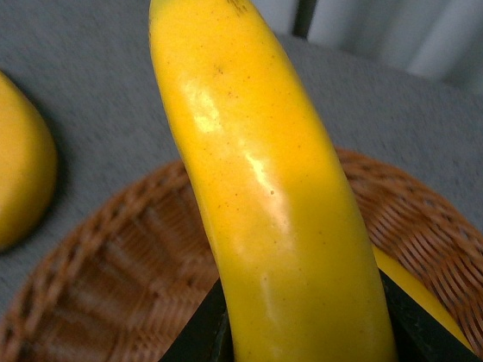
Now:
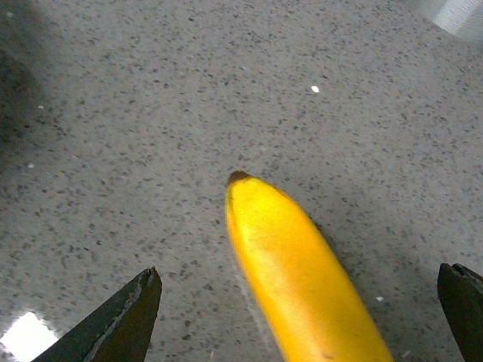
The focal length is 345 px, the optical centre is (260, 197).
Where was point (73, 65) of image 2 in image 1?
out of view
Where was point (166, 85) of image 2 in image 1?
out of view
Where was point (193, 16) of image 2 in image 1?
out of view
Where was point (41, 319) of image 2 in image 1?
out of view
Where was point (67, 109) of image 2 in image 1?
out of view
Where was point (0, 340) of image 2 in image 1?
out of view
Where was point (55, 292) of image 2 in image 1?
out of view
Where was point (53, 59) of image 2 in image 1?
out of view
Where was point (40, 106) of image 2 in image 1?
out of view
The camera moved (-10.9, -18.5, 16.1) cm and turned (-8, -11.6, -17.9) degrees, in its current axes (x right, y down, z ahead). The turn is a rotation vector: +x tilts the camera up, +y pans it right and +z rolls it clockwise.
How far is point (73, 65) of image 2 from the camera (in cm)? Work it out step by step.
In image 1: out of view, so can't triangulate
Estimated depth ≈ 18.6 cm
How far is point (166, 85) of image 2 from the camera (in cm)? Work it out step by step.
In image 1: out of view, so can't triangulate
Estimated depth ≈ 18.5 cm
